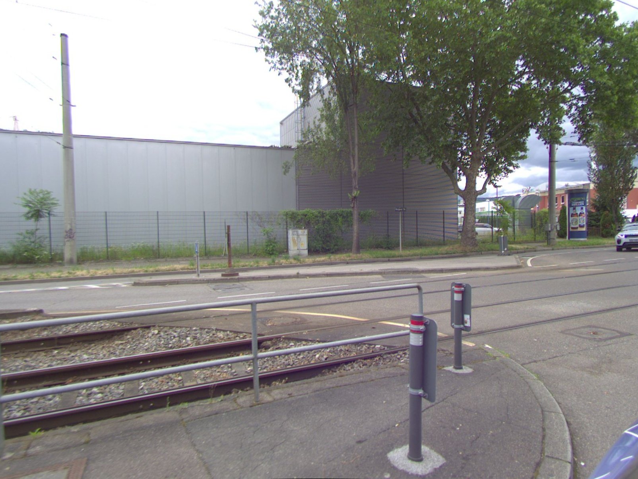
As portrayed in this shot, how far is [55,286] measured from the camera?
13374 millimetres

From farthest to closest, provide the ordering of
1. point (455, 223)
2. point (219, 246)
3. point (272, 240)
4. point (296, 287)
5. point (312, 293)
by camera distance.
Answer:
point (455, 223), point (219, 246), point (272, 240), point (296, 287), point (312, 293)

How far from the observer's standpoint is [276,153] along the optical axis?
2778cm

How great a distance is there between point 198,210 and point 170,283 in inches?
529

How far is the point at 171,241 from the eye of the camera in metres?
25.2

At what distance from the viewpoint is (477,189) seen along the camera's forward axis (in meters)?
25.7

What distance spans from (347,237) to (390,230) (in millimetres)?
3949

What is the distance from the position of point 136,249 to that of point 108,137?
6949 mm

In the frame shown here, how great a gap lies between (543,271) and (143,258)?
61.4ft

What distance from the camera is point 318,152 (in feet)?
75.5

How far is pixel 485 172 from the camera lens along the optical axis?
29712 millimetres

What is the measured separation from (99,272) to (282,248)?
1065 cm

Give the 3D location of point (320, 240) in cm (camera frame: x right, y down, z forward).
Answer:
(11, 5, 2496)

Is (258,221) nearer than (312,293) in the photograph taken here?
No

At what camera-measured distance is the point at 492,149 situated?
31112 mm

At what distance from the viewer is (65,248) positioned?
1945cm

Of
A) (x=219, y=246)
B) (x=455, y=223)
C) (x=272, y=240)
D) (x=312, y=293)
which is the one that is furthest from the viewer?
(x=455, y=223)

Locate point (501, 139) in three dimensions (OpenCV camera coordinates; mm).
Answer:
(13341, -6967, 28772)

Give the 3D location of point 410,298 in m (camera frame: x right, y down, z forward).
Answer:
(2.00, 1.24, 8.69)

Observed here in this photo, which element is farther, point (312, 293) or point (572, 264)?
point (572, 264)

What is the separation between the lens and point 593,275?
11466mm

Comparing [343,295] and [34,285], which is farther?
[34,285]

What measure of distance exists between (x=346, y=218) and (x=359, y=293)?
17.1 metres
